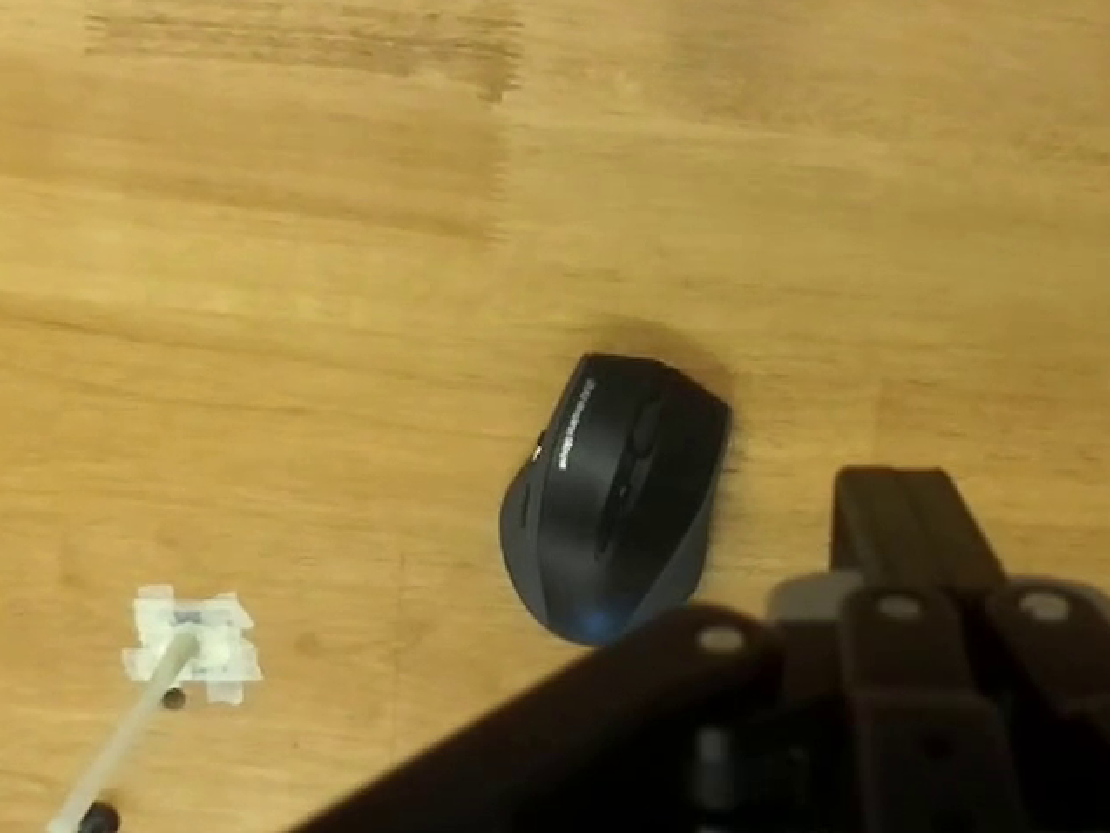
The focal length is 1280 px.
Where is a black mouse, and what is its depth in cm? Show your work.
Pixel: (607, 502)
Edge pixels: (513, 482), (710, 519)
Apparent span = √((710 − 513)² + (519 − 482)²) = 200 px
Real span ≈ 6.5 cm
Distance = focal length × real span ÷ apparent span = 1280 × 6.5 ÷ 200 = 41.6 cm
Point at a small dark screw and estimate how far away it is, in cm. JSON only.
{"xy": [103, 819], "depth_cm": 47.5}
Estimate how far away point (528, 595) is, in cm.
43.5
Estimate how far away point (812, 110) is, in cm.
40.7
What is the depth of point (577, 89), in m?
0.405
